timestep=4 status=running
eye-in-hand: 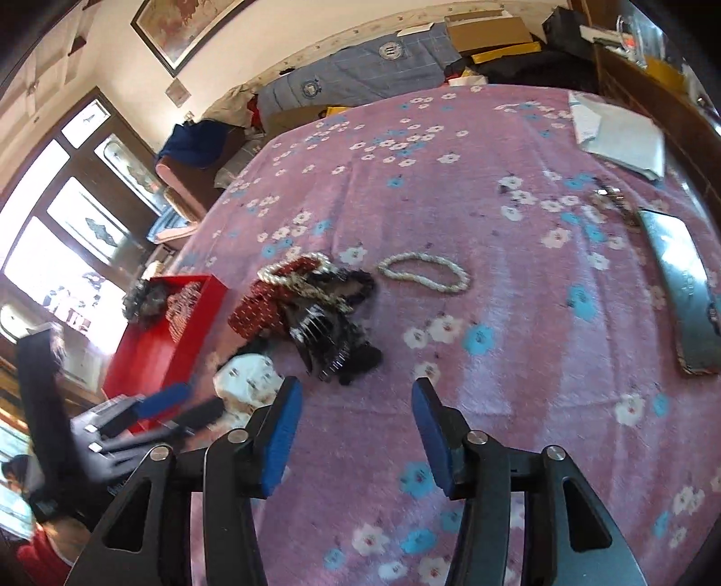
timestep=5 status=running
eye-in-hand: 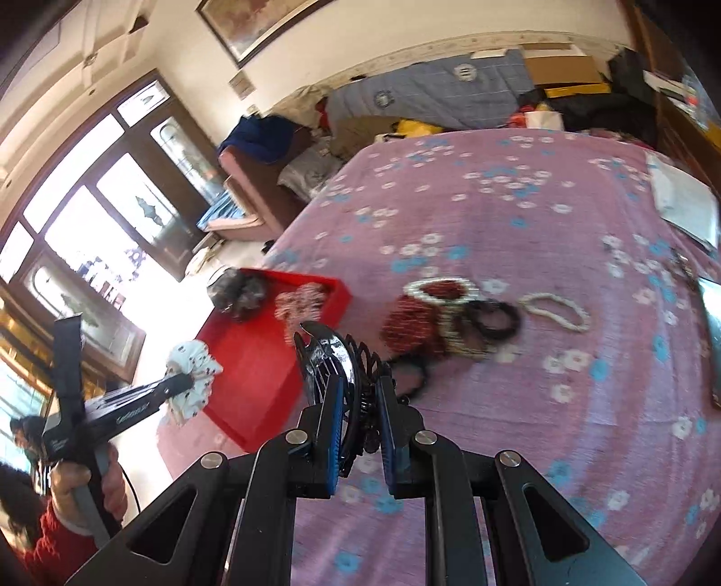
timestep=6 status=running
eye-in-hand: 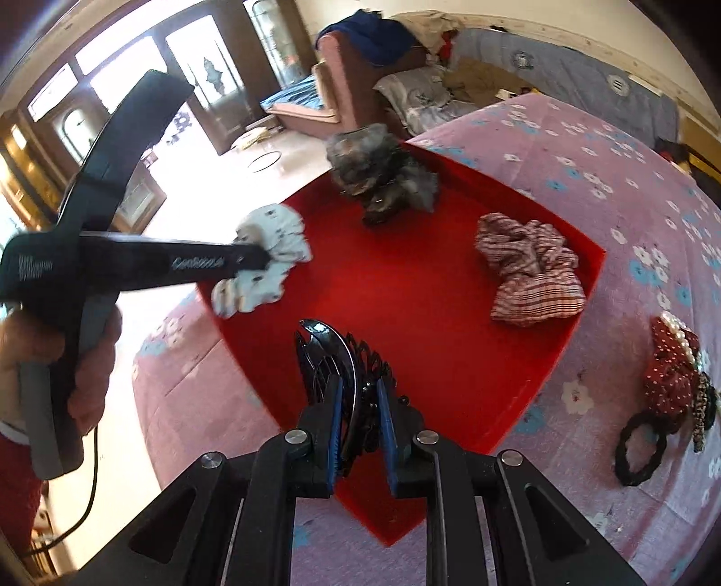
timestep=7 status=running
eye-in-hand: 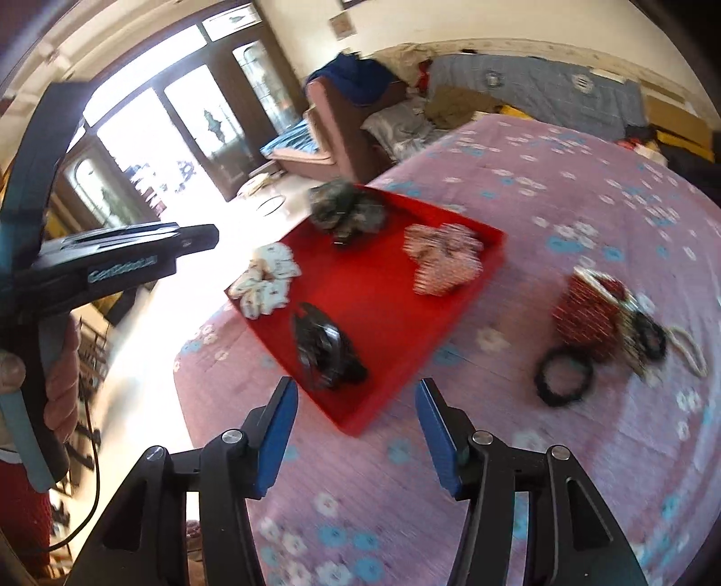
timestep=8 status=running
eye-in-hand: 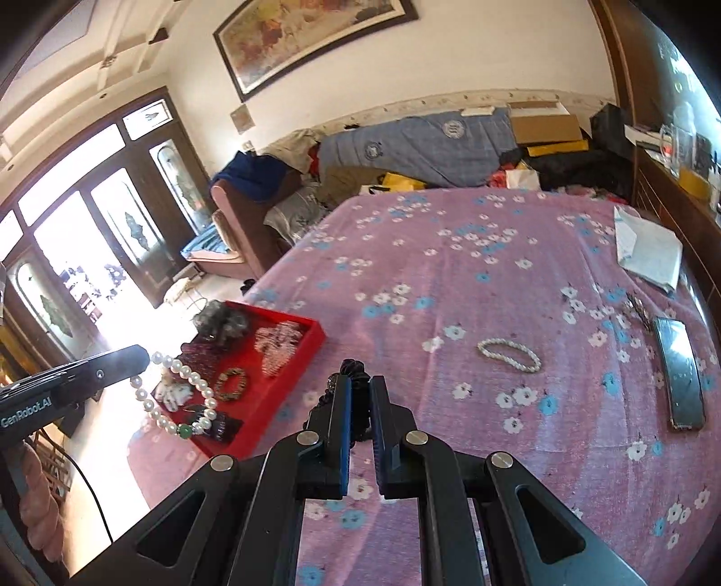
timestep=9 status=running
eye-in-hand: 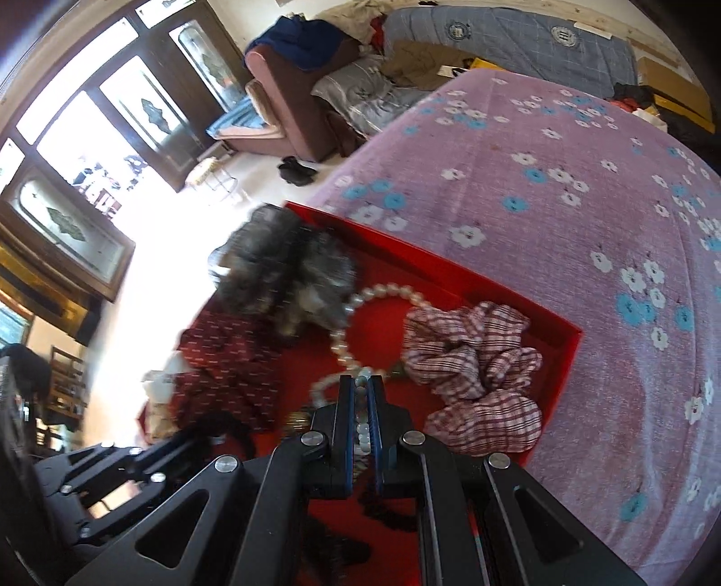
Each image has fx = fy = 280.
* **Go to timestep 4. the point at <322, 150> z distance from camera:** 445 mm
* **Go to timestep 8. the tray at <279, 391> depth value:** 325 mm
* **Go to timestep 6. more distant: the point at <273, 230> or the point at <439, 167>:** the point at <439, 167>
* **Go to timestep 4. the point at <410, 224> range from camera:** 257 mm
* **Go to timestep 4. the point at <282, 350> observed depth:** 244 mm
